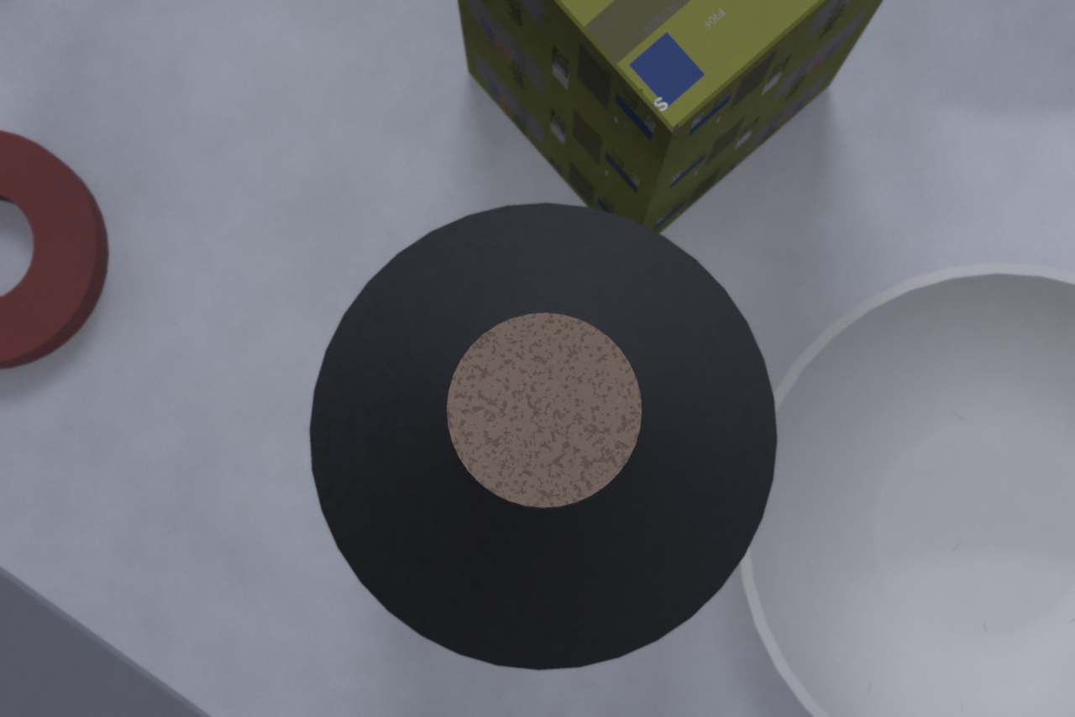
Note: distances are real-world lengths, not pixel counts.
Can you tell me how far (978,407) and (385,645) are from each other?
184mm

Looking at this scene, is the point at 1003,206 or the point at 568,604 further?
the point at 1003,206

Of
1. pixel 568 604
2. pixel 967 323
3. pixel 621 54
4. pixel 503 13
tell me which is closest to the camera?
pixel 568 604

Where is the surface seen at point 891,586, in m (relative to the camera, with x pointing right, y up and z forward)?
(0.101, -0.065, 0.655)

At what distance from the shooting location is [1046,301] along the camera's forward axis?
634 mm

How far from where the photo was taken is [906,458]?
2.157 feet

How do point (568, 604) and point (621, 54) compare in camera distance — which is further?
point (621, 54)

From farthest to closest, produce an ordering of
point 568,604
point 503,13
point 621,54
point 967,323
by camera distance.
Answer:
1. point 967,323
2. point 503,13
3. point 621,54
4. point 568,604

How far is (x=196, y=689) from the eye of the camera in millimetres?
656

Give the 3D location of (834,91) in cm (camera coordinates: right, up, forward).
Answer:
(8.7, 7.8, 67.0)

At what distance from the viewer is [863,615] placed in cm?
65.1

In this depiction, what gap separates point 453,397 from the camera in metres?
0.351

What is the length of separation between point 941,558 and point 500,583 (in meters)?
0.285

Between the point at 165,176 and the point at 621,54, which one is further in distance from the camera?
the point at 165,176

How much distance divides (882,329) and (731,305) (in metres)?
0.214

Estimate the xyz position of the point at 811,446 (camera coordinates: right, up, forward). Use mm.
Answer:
(77, -25, 644)

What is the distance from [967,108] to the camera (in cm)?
67.0

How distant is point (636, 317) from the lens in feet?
1.293

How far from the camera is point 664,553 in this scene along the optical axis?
1.323 ft

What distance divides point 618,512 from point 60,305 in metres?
0.305

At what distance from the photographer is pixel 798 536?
2.113 feet

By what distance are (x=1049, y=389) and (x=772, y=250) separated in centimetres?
8.9

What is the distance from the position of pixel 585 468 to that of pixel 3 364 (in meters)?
0.342
